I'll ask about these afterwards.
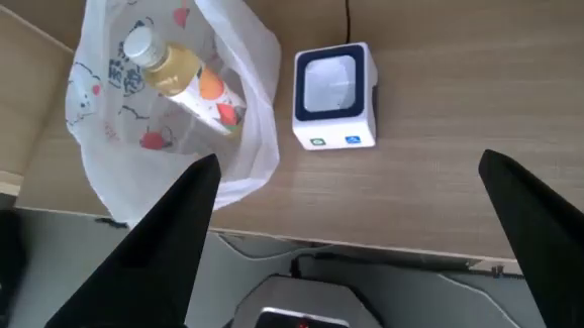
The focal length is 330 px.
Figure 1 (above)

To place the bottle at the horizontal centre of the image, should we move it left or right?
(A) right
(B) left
(A)
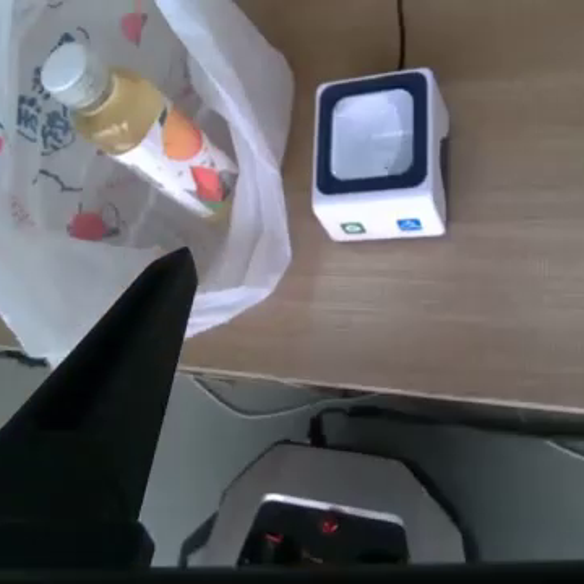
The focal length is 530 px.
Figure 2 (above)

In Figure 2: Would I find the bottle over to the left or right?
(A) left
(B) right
(A)
